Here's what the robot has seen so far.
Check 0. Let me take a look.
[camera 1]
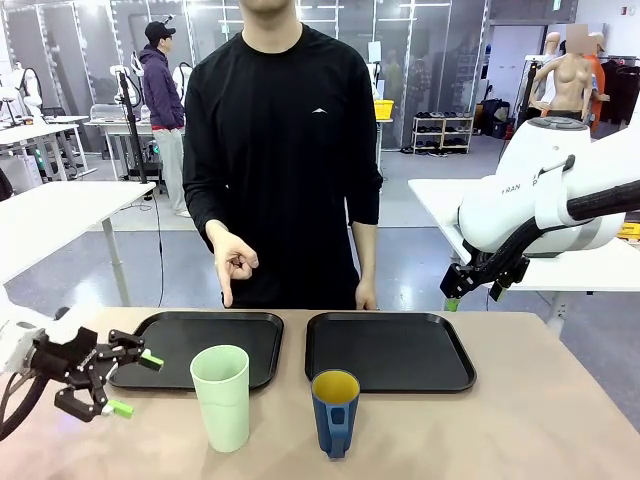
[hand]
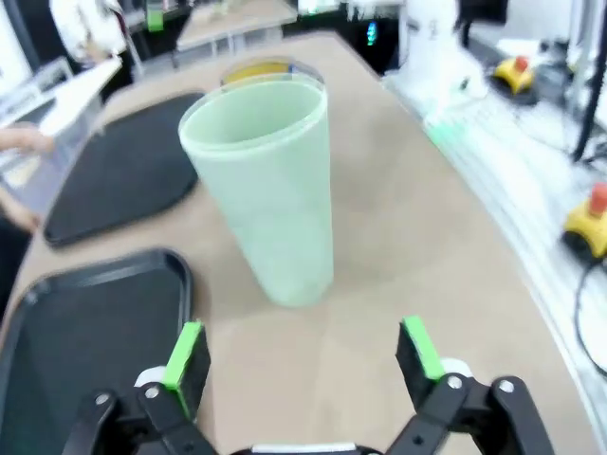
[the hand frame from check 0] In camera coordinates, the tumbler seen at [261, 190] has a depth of 18.1 centimeters.
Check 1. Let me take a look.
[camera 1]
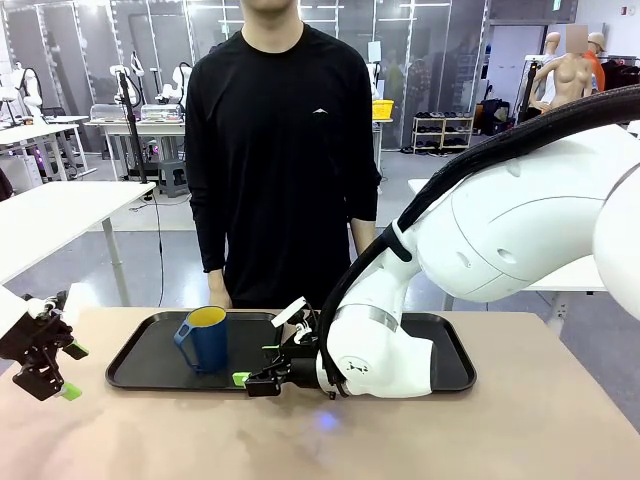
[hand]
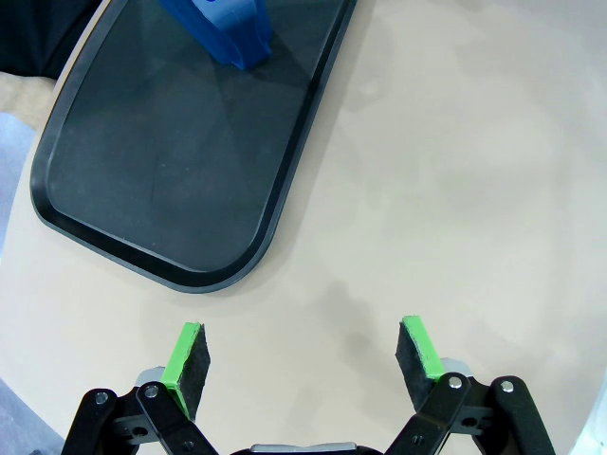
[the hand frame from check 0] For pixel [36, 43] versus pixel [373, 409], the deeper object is pixel [36, 43].
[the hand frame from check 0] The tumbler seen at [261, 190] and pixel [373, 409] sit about 17.0 centimeters from each other.
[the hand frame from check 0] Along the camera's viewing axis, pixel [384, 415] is 21.5 centimeters out.
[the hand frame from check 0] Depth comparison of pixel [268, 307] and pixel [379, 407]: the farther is pixel [268, 307].
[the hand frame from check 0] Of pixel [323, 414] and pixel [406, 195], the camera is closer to pixel [323, 414].
